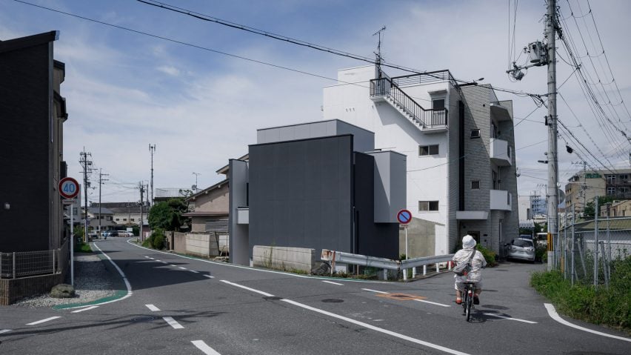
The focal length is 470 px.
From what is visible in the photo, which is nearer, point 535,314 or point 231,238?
point 535,314

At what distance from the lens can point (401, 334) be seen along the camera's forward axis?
7824 mm

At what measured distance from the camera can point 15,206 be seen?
12961 millimetres

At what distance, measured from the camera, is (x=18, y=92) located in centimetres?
1344

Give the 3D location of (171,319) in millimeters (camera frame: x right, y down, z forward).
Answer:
(-2824, 2773, 9117)

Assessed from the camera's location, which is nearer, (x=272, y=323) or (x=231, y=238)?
(x=272, y=323)

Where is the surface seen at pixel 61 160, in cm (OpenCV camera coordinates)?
(-1343, -90, 2456)

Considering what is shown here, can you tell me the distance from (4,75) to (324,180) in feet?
41.2

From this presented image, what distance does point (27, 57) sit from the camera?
13781mm

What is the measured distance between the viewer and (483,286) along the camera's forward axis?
16344 millimetres

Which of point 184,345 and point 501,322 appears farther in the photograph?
point 501,322

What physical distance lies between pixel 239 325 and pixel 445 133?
25.7m

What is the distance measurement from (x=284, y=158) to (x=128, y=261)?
37.6 feet

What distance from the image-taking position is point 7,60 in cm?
1323

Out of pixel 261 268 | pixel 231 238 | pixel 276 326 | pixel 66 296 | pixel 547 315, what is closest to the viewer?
pixel 276 326

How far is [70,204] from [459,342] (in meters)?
11.8

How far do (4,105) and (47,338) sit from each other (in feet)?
27.3

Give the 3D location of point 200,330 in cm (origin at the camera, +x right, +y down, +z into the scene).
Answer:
(-199, 265, 805)

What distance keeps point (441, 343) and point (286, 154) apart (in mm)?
16360

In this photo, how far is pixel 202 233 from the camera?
3516 cm

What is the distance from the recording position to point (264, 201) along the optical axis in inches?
923

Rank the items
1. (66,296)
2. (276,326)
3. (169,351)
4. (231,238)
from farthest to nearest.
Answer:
(231,238) → (66,296) → (276,326) → (169,351)

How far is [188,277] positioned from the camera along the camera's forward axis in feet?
55.4
